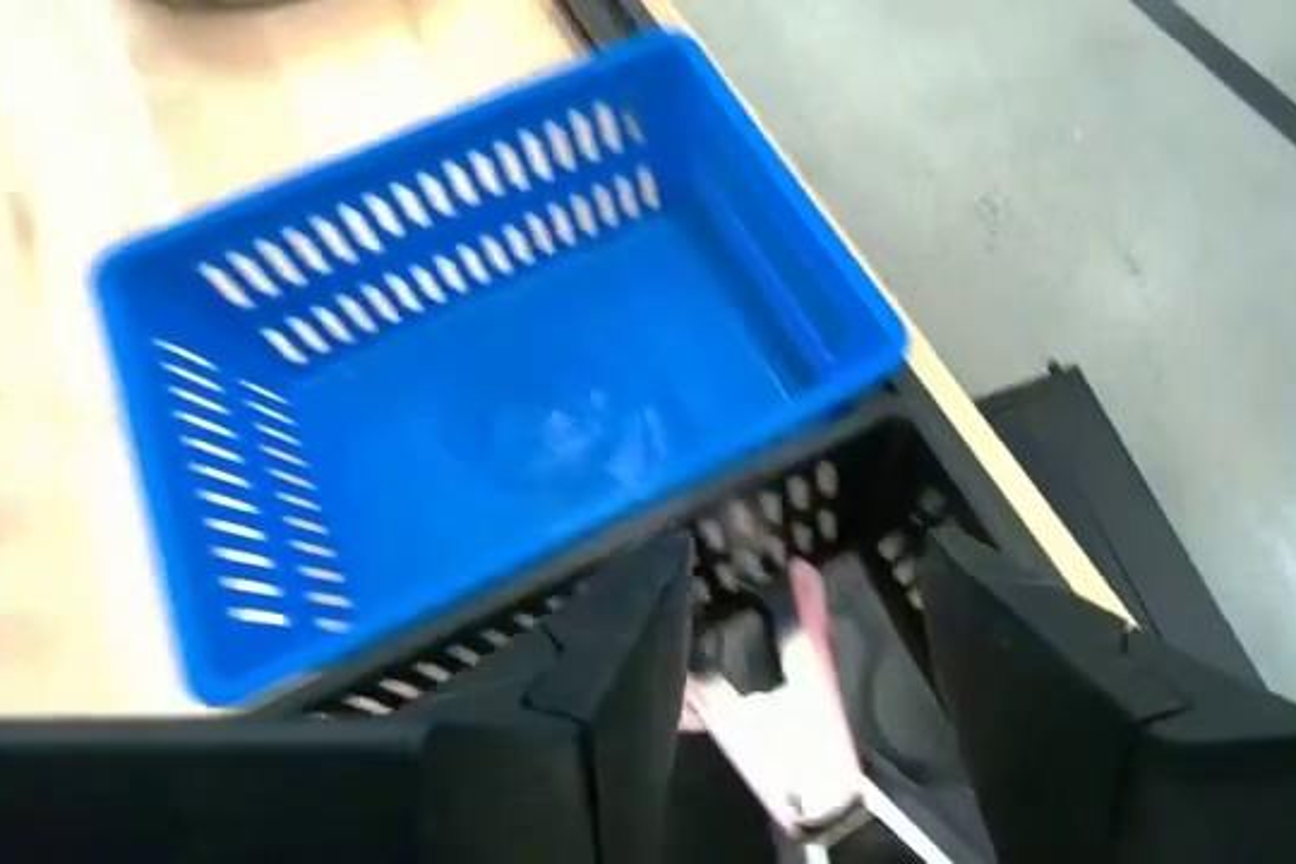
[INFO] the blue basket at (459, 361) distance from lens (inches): 8.8
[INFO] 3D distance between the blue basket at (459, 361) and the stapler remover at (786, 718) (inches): 5.3
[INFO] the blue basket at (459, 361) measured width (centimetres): 15.1
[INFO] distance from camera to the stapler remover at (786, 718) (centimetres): 17.8
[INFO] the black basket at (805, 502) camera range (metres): 0.171
